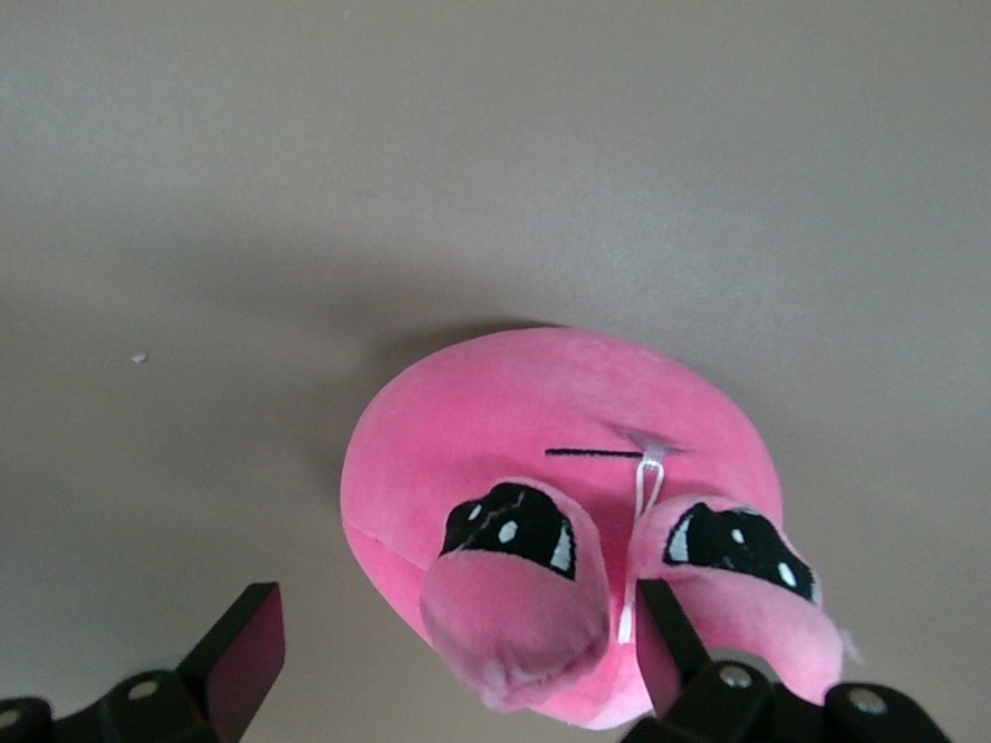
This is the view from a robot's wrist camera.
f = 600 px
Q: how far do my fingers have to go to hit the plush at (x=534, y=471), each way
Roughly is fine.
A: 23 mm to the right / 25 mm up / 32 mm forward
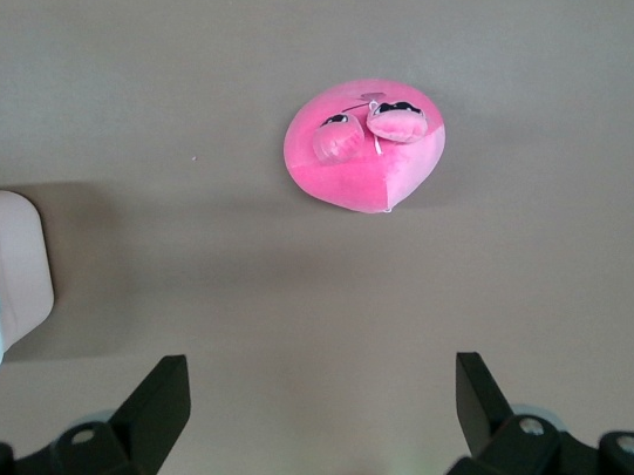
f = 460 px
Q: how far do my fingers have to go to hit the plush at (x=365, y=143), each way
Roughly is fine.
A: 25 mm to the right / 77 mm up / 295 mm forward
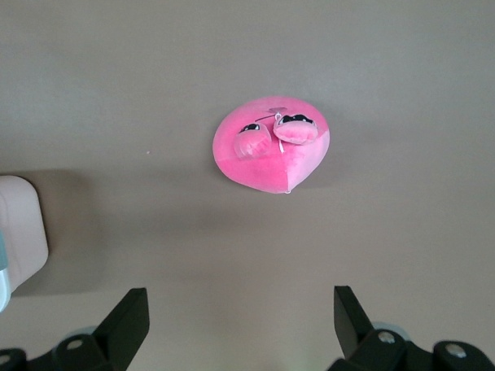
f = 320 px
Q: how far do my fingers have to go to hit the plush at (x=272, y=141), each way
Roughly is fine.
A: 27 mm to the right / 77 mm up / 272 mm forward
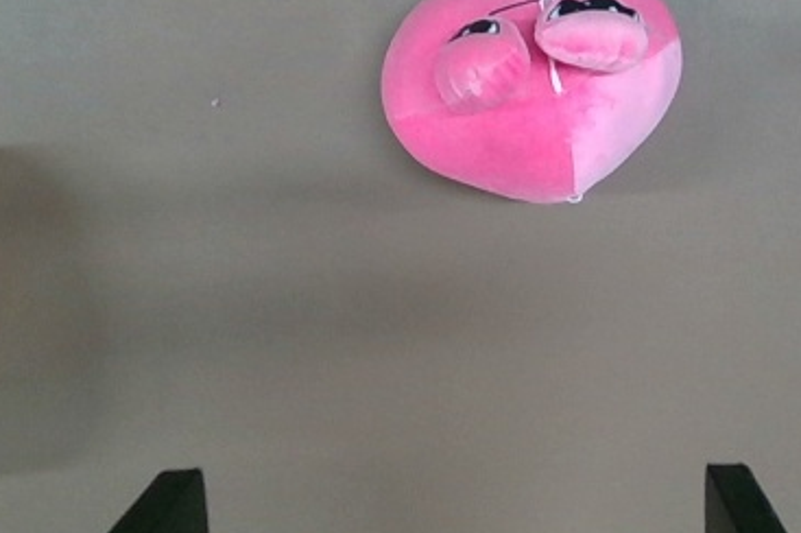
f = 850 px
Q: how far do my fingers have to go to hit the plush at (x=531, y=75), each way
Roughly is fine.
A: 23 mm to the right / 77 mm up / 293 mm forward
